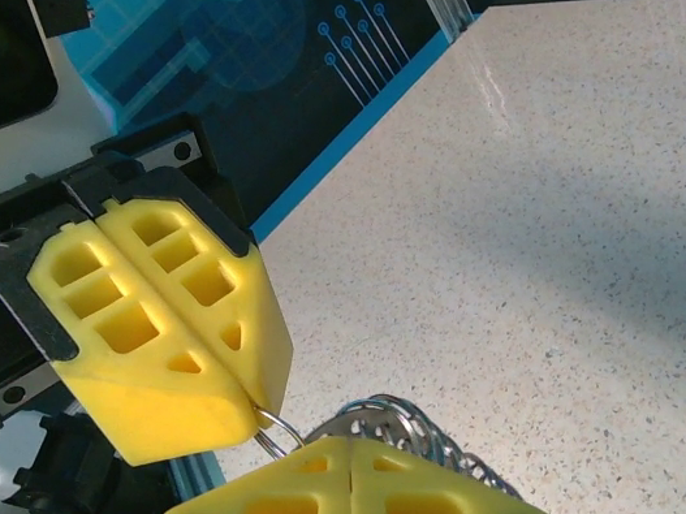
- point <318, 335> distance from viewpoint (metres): 0.546
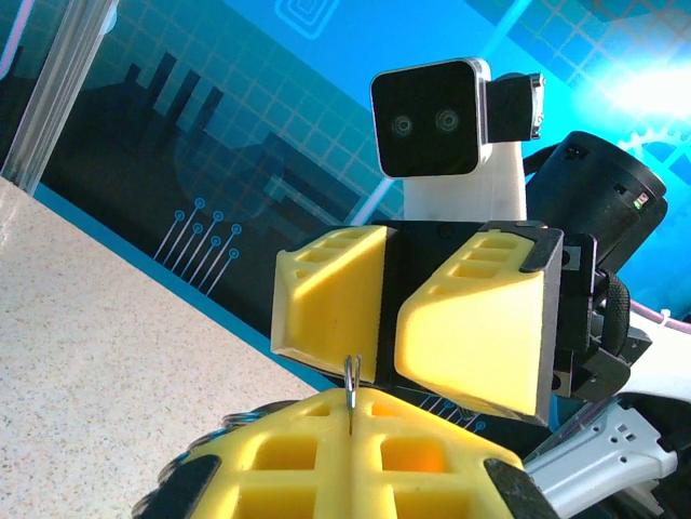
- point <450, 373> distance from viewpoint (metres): 0.092
